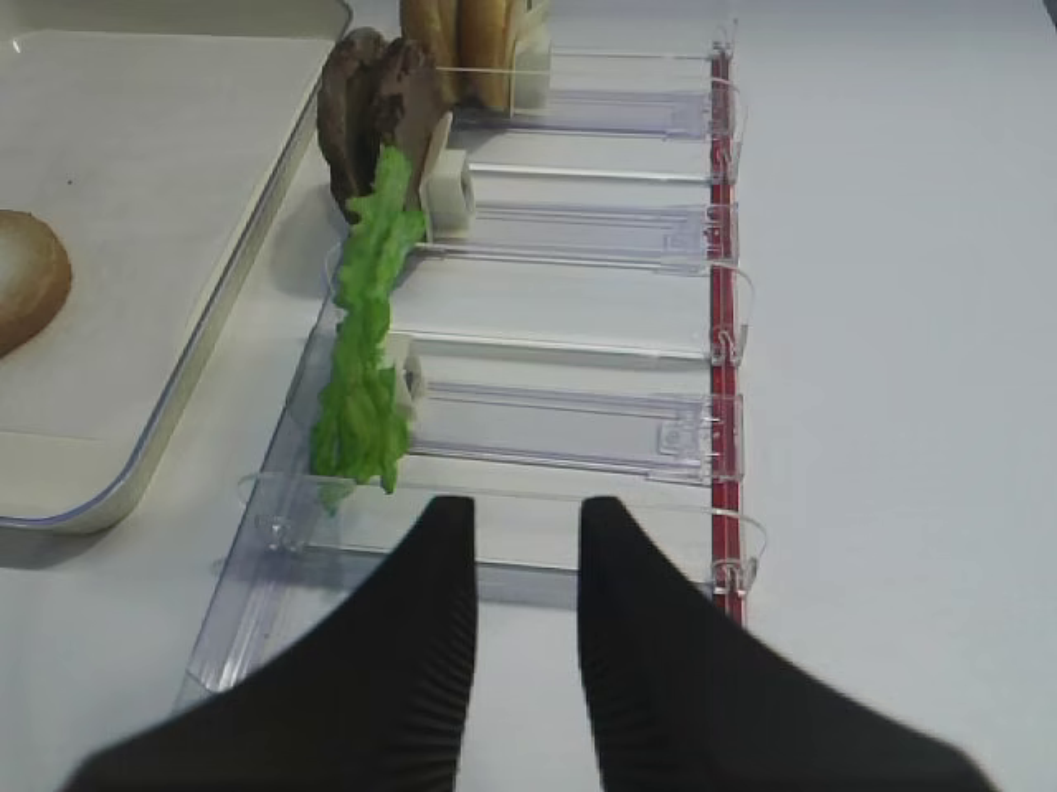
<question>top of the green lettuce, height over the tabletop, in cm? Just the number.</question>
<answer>10.8</answer>
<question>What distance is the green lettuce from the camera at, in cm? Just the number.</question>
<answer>24.7</answer>
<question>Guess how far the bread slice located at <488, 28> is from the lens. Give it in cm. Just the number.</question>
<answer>39.1</answer>
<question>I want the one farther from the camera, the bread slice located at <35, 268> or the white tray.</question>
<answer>white tray</answer>
